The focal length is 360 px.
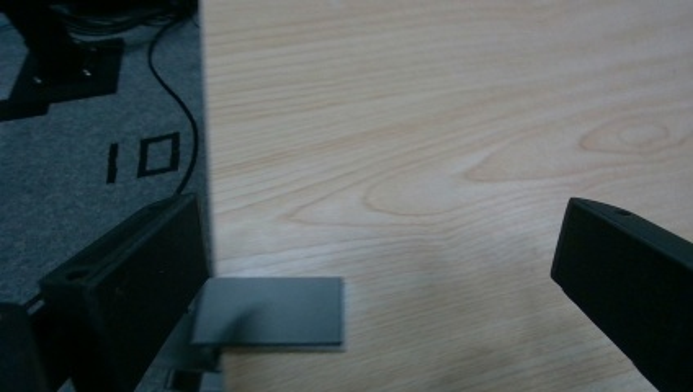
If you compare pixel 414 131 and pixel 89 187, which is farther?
pixel 89 187

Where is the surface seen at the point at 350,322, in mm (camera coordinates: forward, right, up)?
(111, 2, -40)

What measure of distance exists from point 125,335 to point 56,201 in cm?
116.5

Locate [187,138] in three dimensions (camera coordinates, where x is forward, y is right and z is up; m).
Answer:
(1.080, -0.483, 0.176)

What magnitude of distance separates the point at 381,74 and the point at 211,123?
0.09 meters

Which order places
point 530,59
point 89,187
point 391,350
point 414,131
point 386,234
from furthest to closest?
1. point 89,187
2. point 530,59
3. point 414,131
4. point 386,234
5. point 391,350

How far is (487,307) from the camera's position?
0.11 metres

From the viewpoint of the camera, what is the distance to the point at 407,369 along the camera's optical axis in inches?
4.07

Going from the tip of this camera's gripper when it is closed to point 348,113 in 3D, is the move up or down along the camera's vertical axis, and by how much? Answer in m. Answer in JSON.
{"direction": "up", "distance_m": 0.045}

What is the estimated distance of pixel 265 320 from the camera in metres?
0.11

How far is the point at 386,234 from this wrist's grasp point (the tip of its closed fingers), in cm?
1.9

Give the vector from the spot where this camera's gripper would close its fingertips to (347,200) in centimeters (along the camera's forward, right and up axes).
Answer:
(2.5, -1.0, 0.5)

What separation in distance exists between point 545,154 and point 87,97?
145.2cm

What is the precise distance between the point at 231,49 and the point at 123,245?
0.16 meters

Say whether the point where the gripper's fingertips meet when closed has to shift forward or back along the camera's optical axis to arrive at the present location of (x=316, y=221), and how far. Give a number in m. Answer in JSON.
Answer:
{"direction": "forward", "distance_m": 0.020}

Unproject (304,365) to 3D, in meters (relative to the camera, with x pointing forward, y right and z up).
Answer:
(0.104, -0.012, -0.050)

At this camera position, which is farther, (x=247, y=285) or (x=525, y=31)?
(x=525, y=31)

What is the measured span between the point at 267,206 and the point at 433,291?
0.07 m

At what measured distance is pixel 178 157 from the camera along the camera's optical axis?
103.4 centimetres

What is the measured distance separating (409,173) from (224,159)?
0.08 metres

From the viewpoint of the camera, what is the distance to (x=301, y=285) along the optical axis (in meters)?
0.11

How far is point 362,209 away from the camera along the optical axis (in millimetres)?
135

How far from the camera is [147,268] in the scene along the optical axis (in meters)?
0.07

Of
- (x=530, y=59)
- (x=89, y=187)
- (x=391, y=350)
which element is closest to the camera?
(x=391, y=350)

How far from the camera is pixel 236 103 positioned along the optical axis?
6.69 inches

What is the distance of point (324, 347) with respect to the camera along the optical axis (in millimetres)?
105

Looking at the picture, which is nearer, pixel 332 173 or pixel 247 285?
pixel 247 285
